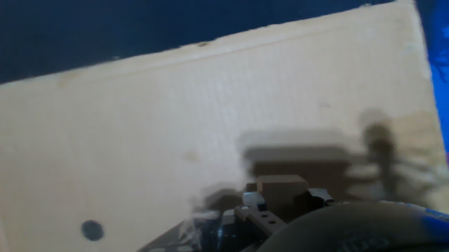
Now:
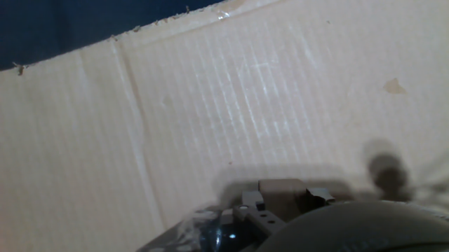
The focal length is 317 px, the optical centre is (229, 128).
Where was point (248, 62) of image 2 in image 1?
[79, 124]
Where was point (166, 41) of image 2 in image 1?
[16, 100]
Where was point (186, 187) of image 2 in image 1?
[23, 216]
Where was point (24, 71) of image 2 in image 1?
out of view
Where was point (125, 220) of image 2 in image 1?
out of view
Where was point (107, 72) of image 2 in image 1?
out of view
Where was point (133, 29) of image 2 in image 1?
out of view
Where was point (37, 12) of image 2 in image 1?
out of view
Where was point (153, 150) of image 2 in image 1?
[1, 185]
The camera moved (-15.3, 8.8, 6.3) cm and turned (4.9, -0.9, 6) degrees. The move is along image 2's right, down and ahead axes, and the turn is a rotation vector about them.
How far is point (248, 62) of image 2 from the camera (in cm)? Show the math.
Same point in image 1: (79, 124)
Lens distortion: small
Without the rotation = (79, 124) rotated by (-4.9, 0.9, -6) degrees = (86, 166)
Parallax in x = 86 - 248 = -162 px
Pixels from centre = 86 - 229 = -143 px
Depth = (focal length × move right - pixels from centre × move ahead) / parallax = (317 × (-15.3) - (-143) × 6.3) / (-162) = (-4850.1 - (-900.9)) / (-162) = -3949.2 / (-162) = 24.4 cm
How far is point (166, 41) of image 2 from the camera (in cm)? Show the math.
Same point in image 1: (16, 100)
Lens distortion: small
Without the rotation = (16, 100) rotated by (-4.9, 0.9, -6) degrees = (23, 149)
Parallax in x = 23 - 166 = -143 px
Pixels from centre = 23 - 229 = -206 px
Depth = (focal length × move right - pixels from centre × move ahead) / parallax = (317 × (-15.3) - (-206) × 6.3) / (-143) = (-4850.1 - (-1297.8)) / (-143) = -3552.3 / (-143) = 24.8 cm
